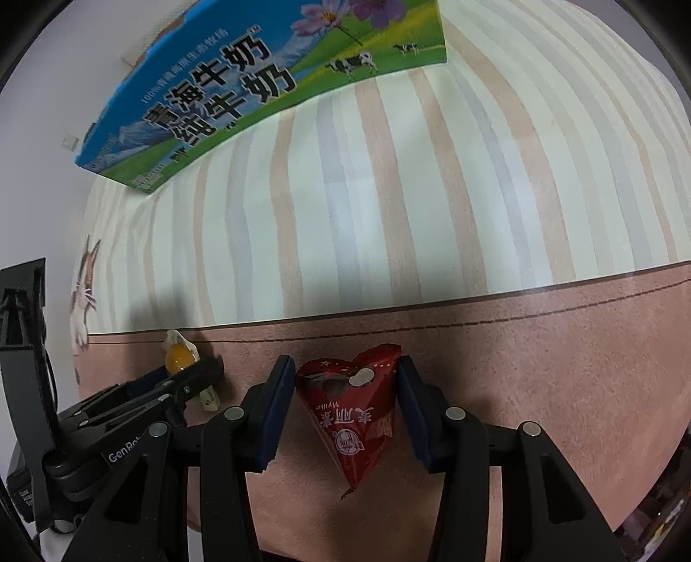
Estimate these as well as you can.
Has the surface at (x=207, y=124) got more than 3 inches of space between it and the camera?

yes

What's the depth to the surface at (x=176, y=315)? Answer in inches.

7.1

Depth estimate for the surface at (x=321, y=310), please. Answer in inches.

5.5

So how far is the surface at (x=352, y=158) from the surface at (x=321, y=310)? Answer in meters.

0.087

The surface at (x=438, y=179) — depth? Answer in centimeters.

12.1

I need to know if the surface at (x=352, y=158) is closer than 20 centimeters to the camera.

yes

